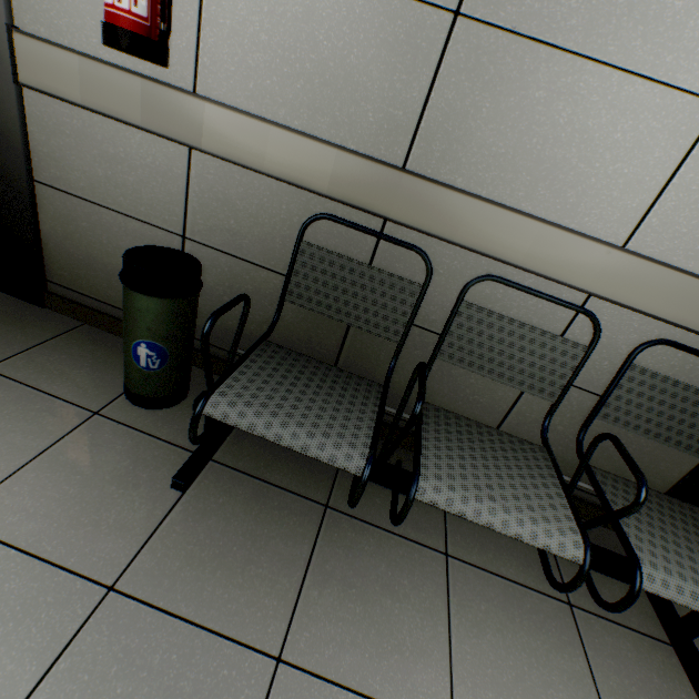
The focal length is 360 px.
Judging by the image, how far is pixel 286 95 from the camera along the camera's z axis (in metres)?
1.24

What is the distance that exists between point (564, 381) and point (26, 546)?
1.84m

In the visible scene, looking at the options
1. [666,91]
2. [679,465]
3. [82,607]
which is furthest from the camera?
[679,465]

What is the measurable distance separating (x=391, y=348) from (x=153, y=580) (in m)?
1.16

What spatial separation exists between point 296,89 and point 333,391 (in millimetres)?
1055

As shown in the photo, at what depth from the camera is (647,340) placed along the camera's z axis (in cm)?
136

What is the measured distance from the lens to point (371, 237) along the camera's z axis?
1396 millimetres

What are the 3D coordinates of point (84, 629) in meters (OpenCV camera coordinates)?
(-0.67, 0.71, 0.90)

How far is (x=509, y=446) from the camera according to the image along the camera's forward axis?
1.30 meters

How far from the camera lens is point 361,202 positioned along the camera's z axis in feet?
4.26

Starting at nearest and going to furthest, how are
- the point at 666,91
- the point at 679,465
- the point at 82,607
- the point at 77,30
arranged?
1. the point at 82,607
2. the point at 666,91
3. the point at 77,30
4. the point at 679,465

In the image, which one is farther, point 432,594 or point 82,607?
point 432,594

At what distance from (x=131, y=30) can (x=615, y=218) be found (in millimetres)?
1665

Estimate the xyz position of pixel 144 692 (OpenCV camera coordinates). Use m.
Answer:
(-0.48, 0.81, 0.84)

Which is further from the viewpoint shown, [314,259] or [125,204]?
[125,204]

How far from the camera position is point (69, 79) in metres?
1.31

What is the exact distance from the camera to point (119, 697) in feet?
2.70

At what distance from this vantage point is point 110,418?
1.43 metres

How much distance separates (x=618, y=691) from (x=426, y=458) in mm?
996

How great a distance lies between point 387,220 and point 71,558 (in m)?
1.45

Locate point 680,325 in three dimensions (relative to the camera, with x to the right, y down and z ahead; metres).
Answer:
(1.18, -0.09, 1.27)

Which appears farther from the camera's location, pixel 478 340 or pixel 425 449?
pixel 478 340

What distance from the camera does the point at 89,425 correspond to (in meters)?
1.38
